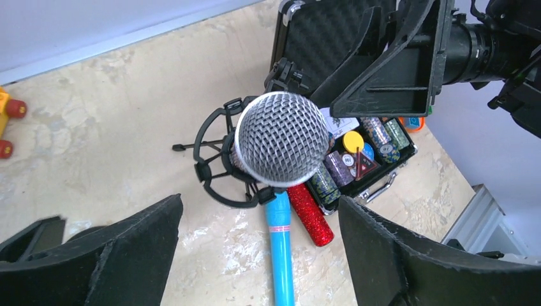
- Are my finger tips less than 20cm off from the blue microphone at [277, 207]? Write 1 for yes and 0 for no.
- 0
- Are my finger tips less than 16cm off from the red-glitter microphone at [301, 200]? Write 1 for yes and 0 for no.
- 0
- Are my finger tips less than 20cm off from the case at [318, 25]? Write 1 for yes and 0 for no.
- 0
